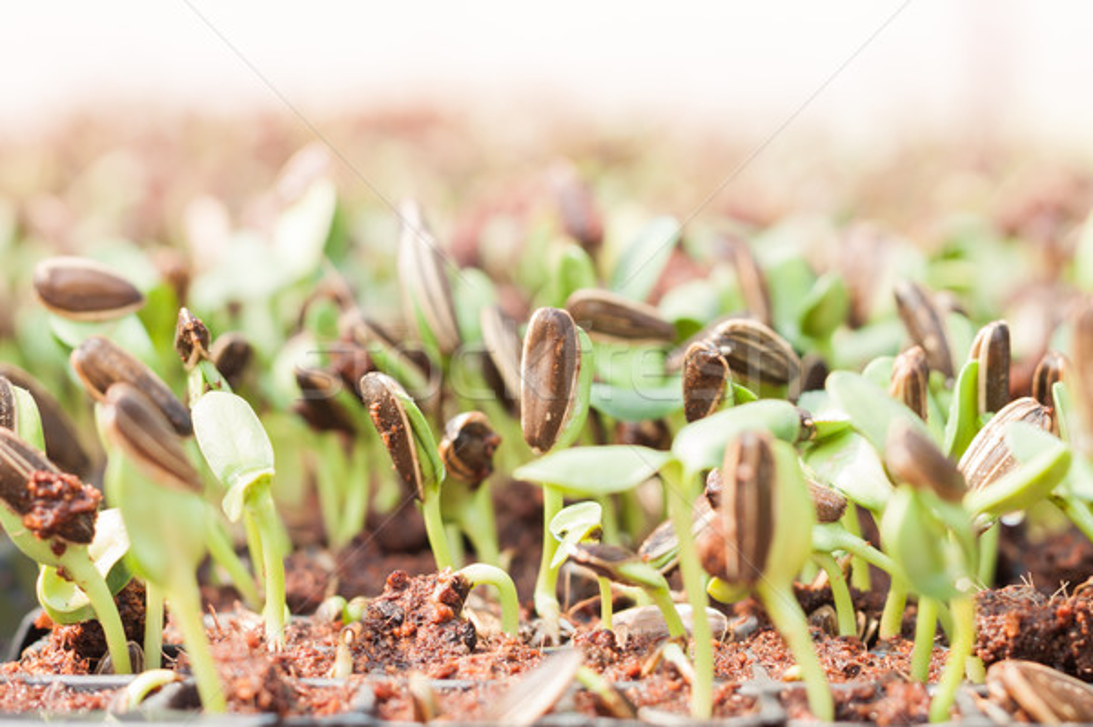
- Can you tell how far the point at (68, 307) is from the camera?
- 153 millimeters
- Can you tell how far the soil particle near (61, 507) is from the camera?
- 117 millimeters
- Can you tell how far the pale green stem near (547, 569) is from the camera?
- 139 millimeters
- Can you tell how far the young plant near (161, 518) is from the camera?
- 106 millimeters
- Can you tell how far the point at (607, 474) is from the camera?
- 106 millimeters
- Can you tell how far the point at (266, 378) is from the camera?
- 176 millimeters
